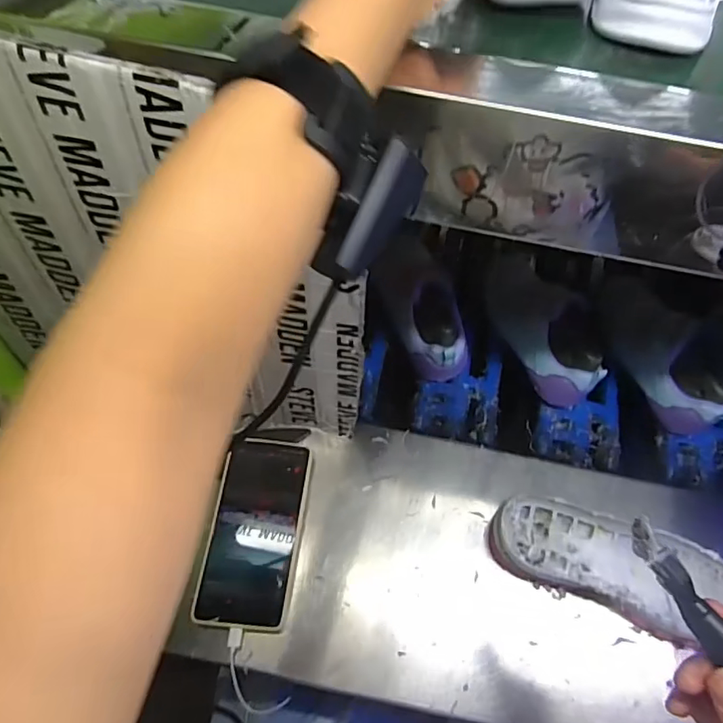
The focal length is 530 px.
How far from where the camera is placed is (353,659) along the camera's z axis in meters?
0.442

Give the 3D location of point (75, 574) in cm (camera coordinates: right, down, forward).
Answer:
(-7.7, 5.9, 15.0)

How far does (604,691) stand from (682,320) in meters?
0.371

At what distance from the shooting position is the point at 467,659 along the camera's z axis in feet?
1.438

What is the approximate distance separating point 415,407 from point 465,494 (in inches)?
5.06

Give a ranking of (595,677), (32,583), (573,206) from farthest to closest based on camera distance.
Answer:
(573,206) → (595,677) → (32,583)

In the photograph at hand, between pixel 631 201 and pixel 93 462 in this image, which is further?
pixel 631 201

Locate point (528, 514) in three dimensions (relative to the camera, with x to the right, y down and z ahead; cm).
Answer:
(16.1, 14.7, 48.6)

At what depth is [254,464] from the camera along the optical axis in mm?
511

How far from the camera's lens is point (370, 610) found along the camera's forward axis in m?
0.462

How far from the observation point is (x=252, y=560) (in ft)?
1.551

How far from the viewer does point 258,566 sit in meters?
0.471

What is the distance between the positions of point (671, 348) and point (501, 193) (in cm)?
31.2

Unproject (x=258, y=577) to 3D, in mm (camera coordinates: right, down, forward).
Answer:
(-87, 192, 468)

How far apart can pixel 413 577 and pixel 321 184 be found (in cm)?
38.2

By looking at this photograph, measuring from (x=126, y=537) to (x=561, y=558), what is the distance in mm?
414

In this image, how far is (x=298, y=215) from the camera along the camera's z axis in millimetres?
208

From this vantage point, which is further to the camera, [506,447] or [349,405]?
[506,447]

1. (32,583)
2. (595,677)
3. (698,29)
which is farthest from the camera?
(595,677)

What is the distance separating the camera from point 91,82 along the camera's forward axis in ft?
1.041

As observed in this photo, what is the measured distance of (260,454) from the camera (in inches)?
20.30

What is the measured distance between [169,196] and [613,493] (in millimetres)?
505

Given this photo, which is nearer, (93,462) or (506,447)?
(93,462)
